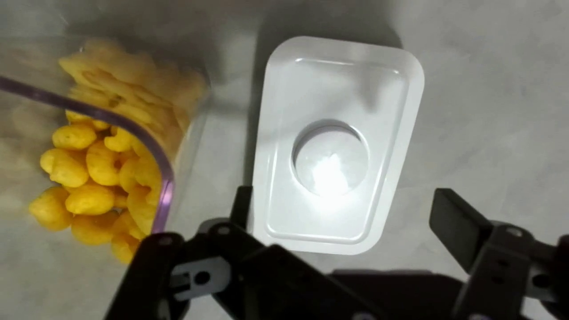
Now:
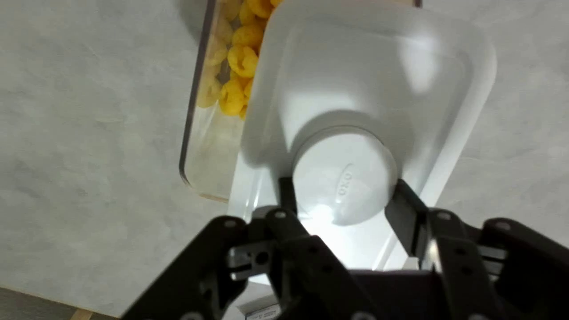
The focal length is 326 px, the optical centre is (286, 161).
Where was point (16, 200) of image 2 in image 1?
out of view
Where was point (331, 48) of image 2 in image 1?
out of view
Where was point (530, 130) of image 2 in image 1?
[454, 125]
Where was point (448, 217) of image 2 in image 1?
on the gripper
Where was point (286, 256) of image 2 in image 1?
on the gripper
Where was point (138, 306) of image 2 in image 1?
on the gripper
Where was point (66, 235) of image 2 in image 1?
out of view
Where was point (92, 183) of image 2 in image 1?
out of view
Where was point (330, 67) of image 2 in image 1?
out of view
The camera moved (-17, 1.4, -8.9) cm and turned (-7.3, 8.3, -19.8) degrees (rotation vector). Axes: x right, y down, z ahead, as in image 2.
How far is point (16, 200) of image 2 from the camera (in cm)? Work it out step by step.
Same point in image 1: out of view, so can't triangulate
Depth by eye ≈ 41.5 cm
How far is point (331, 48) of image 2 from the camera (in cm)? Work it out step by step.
Same point in image 1: out of view, so can't triangulate
Depth by eye ≈ 14.5 cm
